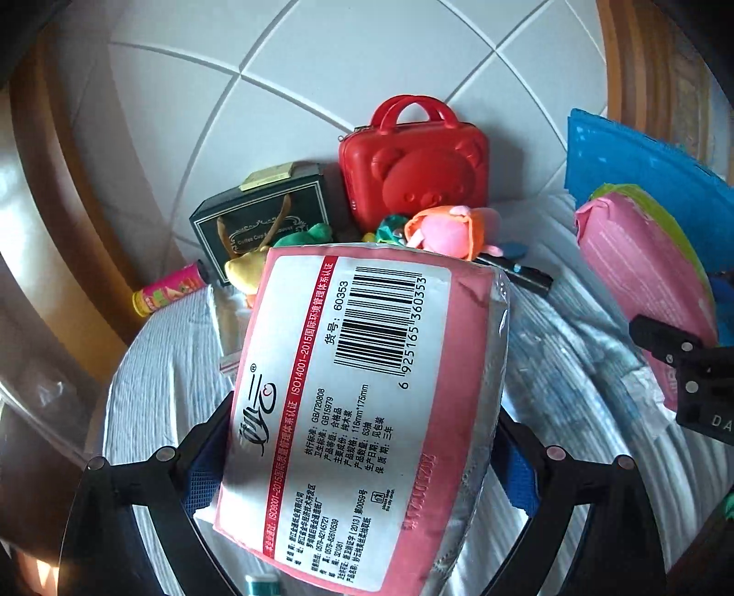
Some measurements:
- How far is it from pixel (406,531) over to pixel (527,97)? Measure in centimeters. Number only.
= 86.6
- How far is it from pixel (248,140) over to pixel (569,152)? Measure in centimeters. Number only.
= 69.3
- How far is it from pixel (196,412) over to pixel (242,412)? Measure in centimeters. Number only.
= 36.0
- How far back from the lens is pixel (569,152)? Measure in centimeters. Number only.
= 40.9
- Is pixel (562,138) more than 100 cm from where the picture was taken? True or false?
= false
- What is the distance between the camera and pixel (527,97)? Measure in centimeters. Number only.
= 48.3
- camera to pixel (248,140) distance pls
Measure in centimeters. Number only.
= 48.8
